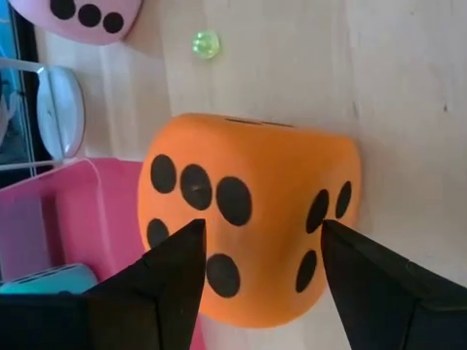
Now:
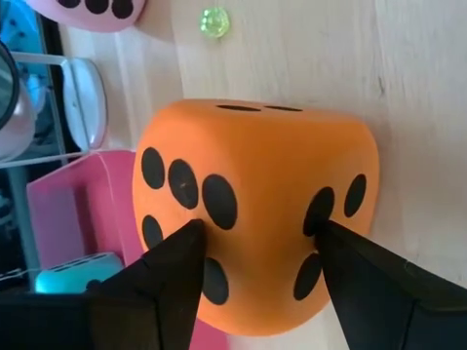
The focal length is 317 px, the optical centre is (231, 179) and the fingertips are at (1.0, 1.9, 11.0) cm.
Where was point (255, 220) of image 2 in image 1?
[265, 218]
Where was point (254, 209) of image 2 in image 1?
[265, 208]
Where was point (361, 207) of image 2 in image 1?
[347, 209]
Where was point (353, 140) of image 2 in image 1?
[343, 152]
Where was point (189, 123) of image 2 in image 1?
[203, 132]
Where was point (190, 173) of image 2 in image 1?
[204, 176]
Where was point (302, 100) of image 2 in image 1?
[287, 119]
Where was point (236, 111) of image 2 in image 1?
[243, 124]
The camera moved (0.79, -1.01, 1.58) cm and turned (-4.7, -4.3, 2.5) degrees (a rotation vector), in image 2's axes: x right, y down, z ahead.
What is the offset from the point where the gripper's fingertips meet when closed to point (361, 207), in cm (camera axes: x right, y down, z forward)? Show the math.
In image 1: (347, 209)
Lens distortion: small
Without the rotation = (347, 209) rotated by (4.7, 4.3, -2.5) degrees = (375, 178)
Shift in y = 178 - 207 = -29 px
Pixels from centre = 178 - 179 = -1 px
Depth = (focal length * move down - pixels from centre * move ahead) / shift = (317 * (-1.01) - (-1) * 1.58) / (-29) = (-320.17 - (-1.58)) / (-29) = -318.59 / (-29) = 11.0 cm
Right of the camera = (x - centre x) * depth / focal length = (361 - 231) * 11.0 / 317 = 4.5 cm
Down from the camera = (y - centre y) * depth / focal length = (207 - 179) * 11.0 / 317 = 1.0 cm
Offset = (right, down, depth) - fingertips = (4.5, 1.0, 11.0) - (1.0, 1.9, 11.0) = (3.5, -0.9, 0.0) cm
Between the fingers? maybe
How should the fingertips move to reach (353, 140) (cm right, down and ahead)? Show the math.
In image 1: (343, 152)
Lens distortion: small
Without the rotation = (343, 152) rotated by (4.7, 4.3, -2.5) degrees = (370, 119)
Shift in y = 119 - 140 = -21 px
Pixels from centre = 119 - 179 = -60 px
Depth = (focal length * move down - pixels from centre * move ahead) / shift = (317 * (-1.01) - (-60) * 1.58) / (-21) = (-320.17 - (-94.8)) / (-21) = -225.37 / (-21) = 10.7 cm
Right of the camera = (x - centre x) * depth / focal length = (353 - 231) * 10.7 / 317 = 4.1 cm
Down from the camera = (y - centre y) * depth / focal length = (140 - 179) * 10.7 / 317 = -1.3 cm
Offset = (right, down, depth) - fingertips = (4.1, -1.3, 10.7) - (1.0, 1.9, 11.0) = (3.1, -3.2, -0.3) cm
Between the fingers? no
